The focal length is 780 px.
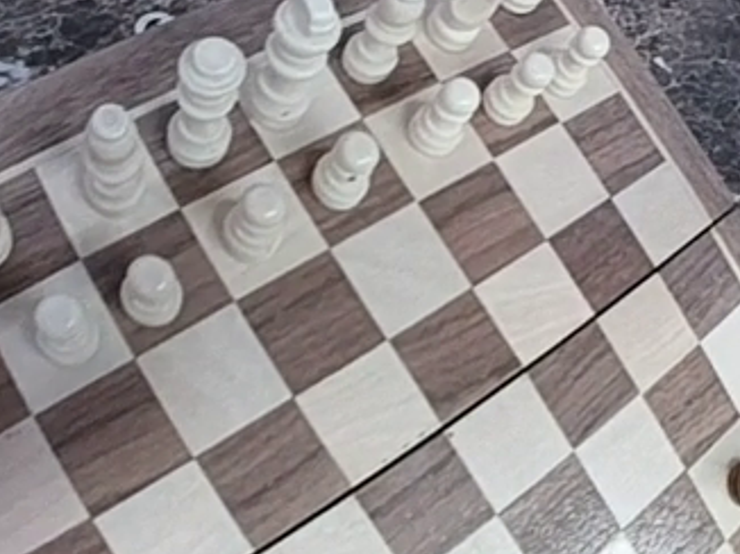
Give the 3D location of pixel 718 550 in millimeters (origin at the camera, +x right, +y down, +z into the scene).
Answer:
(112, 90, 226)

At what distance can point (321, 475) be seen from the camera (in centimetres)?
19.9

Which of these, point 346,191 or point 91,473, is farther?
point 346,191

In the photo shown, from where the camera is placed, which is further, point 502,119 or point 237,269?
point 502,119

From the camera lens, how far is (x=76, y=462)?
0.18 meters

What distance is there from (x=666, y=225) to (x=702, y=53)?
11.4cm

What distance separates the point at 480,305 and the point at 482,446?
40mm

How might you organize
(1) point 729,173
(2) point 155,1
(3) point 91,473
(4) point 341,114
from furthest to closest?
(1) point 729,173 > (2) point 155,1 > (4) point 341,114 > (3) point 91,473

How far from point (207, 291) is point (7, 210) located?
5.9cm

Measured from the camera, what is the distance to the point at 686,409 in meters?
0.23

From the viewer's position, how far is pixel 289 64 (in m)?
0.19

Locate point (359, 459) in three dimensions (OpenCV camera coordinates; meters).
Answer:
(-0.003, 0.048, 0.203)

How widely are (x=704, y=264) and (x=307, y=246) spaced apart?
5.40 inches

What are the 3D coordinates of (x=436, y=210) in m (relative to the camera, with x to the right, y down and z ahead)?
(0.020, -0.020, 0.228)

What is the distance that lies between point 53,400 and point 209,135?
80 millimetres

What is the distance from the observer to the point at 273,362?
0.667 feet

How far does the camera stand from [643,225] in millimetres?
248

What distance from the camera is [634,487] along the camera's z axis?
0.731ft

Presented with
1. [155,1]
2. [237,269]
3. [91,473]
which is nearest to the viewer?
[91,473]

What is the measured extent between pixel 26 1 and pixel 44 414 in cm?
14.2

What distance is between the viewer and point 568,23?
26.2cm

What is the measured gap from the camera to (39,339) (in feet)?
0.59

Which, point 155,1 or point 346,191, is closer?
point 346,191
